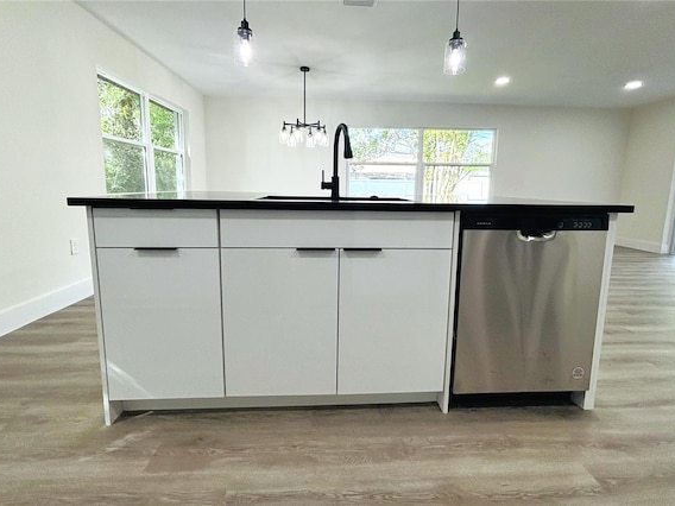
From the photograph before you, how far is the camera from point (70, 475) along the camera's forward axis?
1231 millimetres

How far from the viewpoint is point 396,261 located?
4.71 feet

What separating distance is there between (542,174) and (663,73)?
2.30 metres

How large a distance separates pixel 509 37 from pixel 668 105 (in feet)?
14.4

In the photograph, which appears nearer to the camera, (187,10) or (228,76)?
(187,10)

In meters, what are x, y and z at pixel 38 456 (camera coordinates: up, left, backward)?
(-0.73, 1.07, -1.32)

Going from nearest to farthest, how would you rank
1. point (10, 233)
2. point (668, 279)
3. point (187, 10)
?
point (10, 233)
point (187, 10)
point (668, 279)

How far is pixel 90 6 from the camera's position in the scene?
10.3 ft

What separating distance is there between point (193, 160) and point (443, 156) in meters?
4.32

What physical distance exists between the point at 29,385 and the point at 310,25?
11.2ft

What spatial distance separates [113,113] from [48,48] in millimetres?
986

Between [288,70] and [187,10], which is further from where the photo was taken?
[288,70]

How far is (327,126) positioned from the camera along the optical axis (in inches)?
247

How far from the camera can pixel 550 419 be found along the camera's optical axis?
155cm

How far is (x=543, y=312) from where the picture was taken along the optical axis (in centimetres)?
150

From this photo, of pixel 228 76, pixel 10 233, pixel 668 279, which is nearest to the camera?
pixel 10 233

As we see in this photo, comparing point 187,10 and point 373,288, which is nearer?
point 373,288

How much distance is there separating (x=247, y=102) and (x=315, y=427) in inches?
233

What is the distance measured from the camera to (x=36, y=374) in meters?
1.90

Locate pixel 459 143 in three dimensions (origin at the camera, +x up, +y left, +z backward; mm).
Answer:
(1997, -2216, -6519)

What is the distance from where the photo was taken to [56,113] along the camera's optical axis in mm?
2905

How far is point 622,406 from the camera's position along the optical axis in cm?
166

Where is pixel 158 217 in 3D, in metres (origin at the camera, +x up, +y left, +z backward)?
(0.13, 0.66, -1.34)
